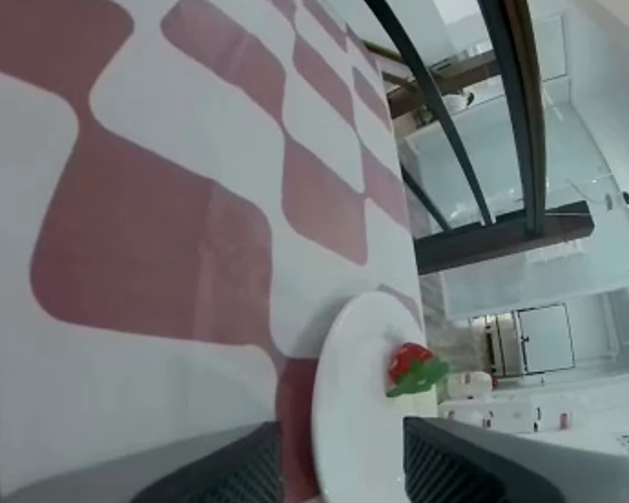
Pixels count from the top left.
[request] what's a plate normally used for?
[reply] It's used for holding and serving food.
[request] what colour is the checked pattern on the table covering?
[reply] dusky red and white
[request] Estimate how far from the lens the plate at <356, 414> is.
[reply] 137mm.
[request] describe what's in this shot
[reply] A tilted wrist-cam view over a red and white checked surface, with a toy-like strawberry on a white plate near the gripper's dark ridged fingers and a bright room behind.
